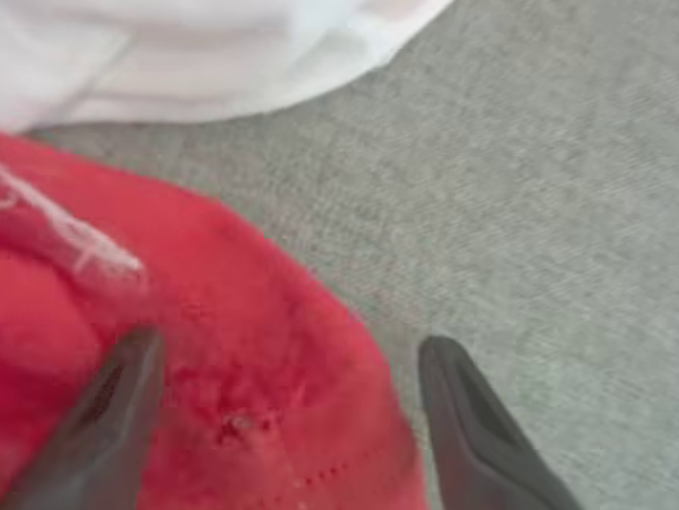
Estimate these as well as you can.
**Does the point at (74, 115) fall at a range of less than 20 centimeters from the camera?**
yes

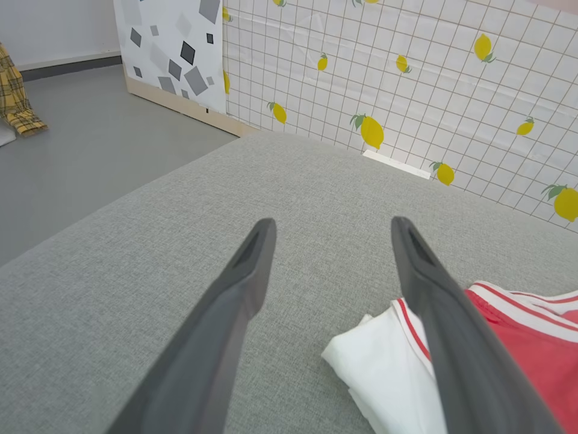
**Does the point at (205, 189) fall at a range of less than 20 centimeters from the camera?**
no

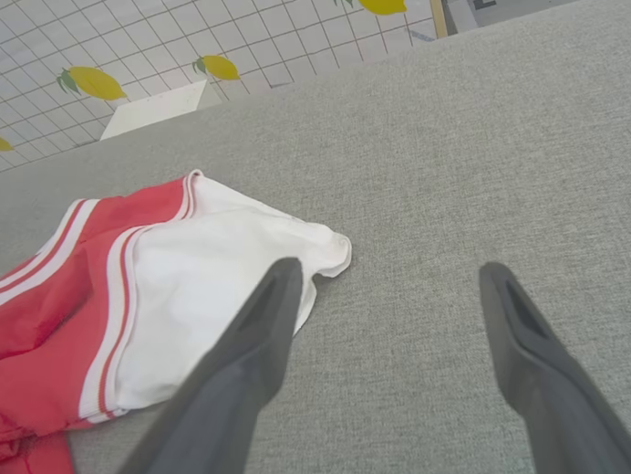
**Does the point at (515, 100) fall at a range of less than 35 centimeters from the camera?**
yes

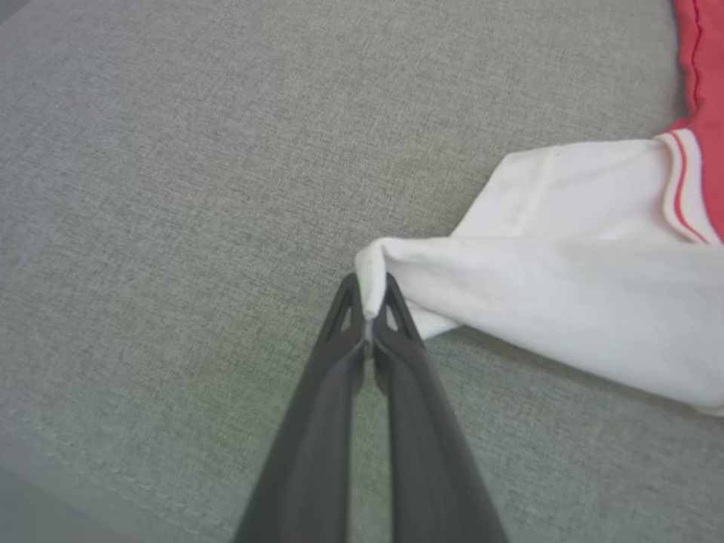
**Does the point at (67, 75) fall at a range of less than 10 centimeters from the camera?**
no

